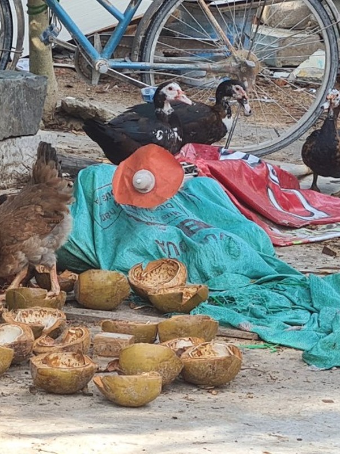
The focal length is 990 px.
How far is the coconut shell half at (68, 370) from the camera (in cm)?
348.6
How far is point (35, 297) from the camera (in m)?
4.422
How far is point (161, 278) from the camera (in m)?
4.875
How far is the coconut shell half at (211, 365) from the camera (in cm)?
363.1
